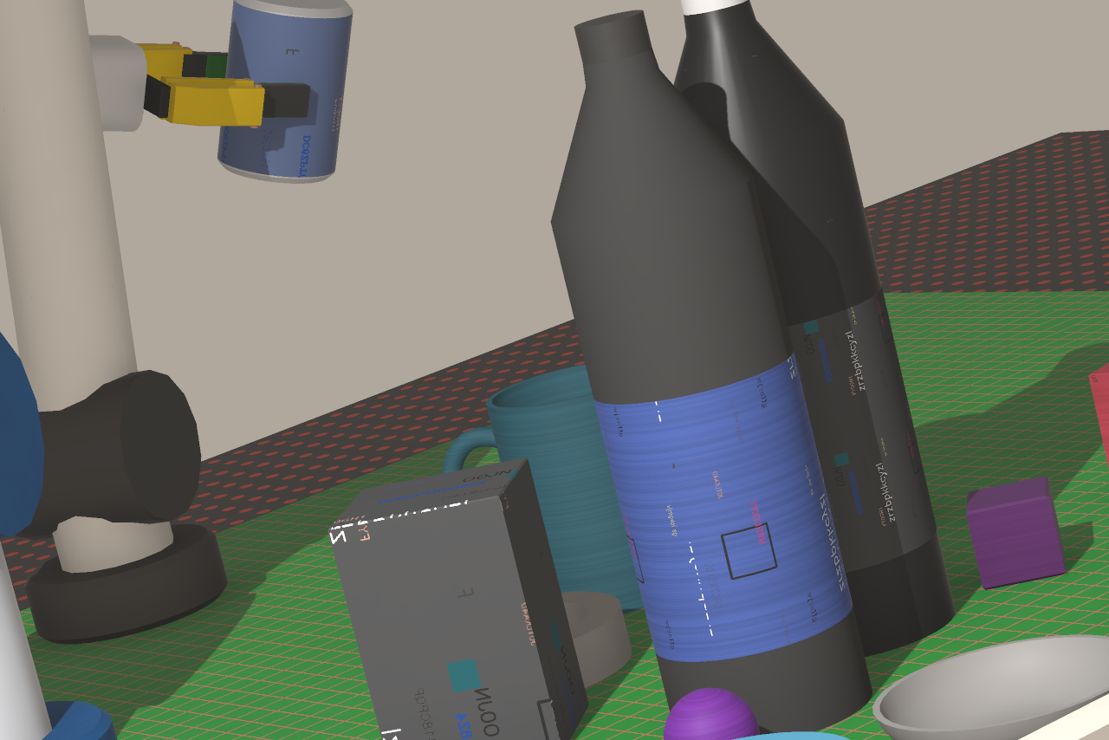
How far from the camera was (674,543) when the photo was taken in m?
1.615

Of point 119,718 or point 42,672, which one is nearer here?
point 119,718

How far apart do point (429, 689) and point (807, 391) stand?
0.213 m

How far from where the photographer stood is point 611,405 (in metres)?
1.616

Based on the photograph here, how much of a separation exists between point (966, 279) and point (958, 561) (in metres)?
4.964

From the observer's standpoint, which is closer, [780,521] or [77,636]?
[780,521]

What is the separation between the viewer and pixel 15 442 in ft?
5.813

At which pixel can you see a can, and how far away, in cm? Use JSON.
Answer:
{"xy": [290, 57], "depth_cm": 234.0}

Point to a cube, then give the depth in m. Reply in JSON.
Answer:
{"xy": [1015, 533], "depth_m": 1.769}

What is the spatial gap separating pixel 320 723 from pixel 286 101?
1.981 ft

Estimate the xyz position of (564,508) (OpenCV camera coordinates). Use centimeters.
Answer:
(0.5, 6.8, 188.4)

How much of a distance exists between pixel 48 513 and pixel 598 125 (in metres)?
0.617

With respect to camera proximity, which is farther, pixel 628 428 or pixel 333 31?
pixel 333 31

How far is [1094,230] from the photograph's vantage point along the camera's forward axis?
692.9 centimetres

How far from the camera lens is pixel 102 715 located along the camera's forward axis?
1802 millimetres

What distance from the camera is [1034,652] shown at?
1588 mm

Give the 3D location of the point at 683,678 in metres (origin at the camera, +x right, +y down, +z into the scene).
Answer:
(0.055, 0.132, 1.636)

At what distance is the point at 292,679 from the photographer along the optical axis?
6.301 ft

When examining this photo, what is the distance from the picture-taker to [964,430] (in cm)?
209.9
